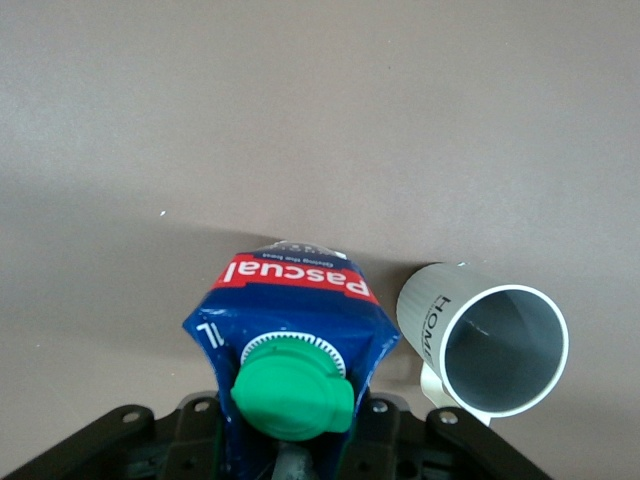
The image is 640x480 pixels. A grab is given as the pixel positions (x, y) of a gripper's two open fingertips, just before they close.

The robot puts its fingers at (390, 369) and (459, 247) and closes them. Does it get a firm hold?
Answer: No

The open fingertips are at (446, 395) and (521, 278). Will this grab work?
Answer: Yes

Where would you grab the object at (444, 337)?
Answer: [[441, 392], [520, 278]]

